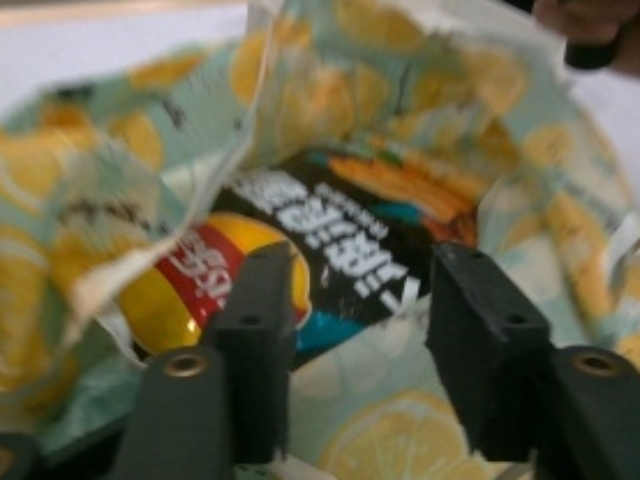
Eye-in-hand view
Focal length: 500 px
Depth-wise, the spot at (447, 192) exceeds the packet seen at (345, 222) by 0.037 m.
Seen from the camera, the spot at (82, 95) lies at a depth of 0.171 m.
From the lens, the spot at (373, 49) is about 0.236 m away.
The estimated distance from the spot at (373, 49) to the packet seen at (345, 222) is 0.100 m.
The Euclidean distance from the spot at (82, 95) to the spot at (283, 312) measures 0.132 m.
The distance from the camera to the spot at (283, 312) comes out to 0.081 m.
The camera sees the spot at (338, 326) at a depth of 0.149 m.
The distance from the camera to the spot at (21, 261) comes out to 0.120 m.
